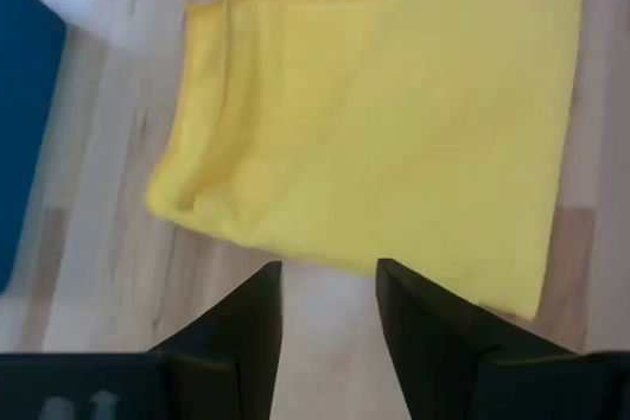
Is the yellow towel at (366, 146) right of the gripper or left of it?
right

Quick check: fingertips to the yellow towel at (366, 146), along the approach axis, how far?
9.5 cm

